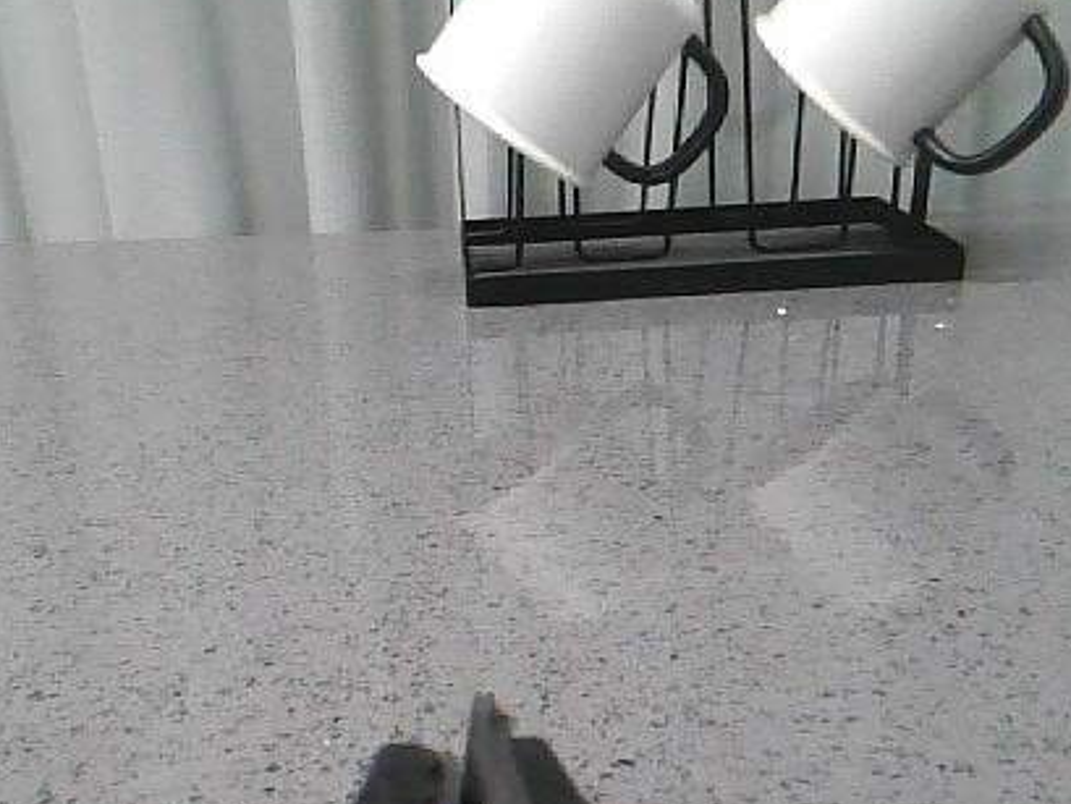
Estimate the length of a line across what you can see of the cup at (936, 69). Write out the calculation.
Real span ≈ 10.9 cm
Opposite edges: (784, 69), (1067, 69)
Span in the image = 1067 - 784 = 283 px
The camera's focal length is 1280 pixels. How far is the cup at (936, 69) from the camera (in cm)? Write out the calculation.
Distance = focal length * real span / span in the image = 1280 * 10.9 / 283 = 49.3 cm
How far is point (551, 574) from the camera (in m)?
0.341
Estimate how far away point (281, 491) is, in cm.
40.3
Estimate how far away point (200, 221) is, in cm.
77.0
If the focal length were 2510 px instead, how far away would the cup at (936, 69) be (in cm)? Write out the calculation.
Distance = focal length * real span / span in the image = 2510 * 10.9 / 283 = 96.7 cm
